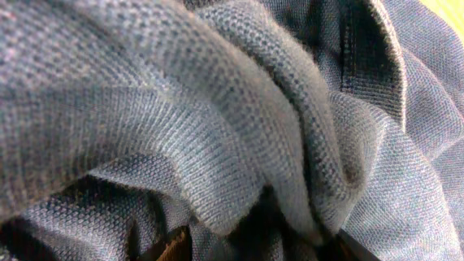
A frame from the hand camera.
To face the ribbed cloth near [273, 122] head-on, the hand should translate zero centimetres right and five centimetres up.
